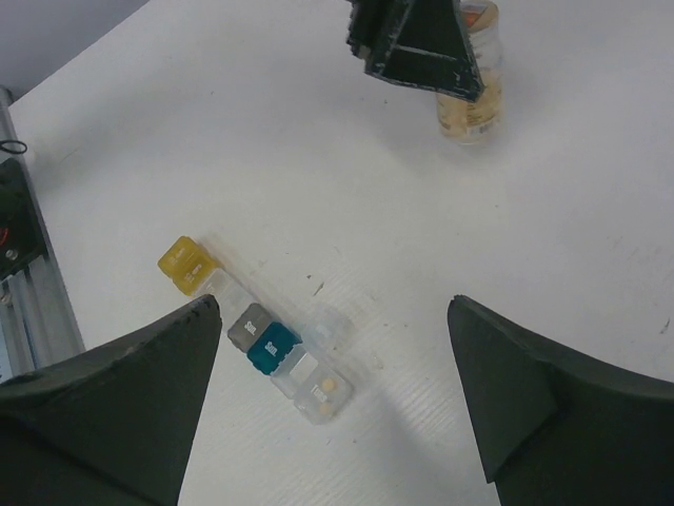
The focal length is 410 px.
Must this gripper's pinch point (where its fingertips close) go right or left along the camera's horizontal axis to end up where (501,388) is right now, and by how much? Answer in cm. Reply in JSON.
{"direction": "right", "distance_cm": 4.3}

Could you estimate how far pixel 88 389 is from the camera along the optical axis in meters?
0.073

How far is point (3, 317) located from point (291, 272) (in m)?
0.367

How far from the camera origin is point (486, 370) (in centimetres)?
11.4

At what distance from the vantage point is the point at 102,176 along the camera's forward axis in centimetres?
52.4

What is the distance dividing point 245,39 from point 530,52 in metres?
0.362

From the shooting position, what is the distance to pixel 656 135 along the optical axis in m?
0.343

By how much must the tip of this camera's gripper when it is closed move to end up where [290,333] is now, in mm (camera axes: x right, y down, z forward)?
(-39, 47, 193)

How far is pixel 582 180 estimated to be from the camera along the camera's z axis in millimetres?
346

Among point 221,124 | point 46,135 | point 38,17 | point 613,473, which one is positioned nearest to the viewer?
point 613,473

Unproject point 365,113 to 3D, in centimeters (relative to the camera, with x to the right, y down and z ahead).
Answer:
(3.0, -15.4, 44.2)

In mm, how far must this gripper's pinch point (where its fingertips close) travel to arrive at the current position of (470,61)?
202

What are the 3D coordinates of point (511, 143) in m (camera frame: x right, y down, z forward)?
(0.160, -0.104, 0.378)

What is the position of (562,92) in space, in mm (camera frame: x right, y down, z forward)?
(213, -155, 385)

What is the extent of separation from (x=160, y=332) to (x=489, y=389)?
90mm

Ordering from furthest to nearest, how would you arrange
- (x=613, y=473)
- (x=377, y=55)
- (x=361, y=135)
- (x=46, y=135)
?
(x=46, y=135) → (x=361, y=135) → (x=377, y=55) → (x=613, y=473)

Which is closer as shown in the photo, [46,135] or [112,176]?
[112,176]

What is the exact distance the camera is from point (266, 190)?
43.7 centimetres

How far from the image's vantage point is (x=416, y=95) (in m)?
0.432

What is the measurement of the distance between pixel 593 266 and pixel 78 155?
62.3 cm

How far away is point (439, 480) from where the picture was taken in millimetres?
289

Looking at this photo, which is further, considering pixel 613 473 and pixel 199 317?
pixel 199 317

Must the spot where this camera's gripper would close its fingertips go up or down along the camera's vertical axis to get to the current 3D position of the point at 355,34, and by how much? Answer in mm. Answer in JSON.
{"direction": "up", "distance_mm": 154}

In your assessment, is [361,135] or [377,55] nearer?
[377,55]

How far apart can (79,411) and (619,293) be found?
0.345 metres

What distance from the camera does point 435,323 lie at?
0.333 metres

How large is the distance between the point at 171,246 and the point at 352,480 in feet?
0.977
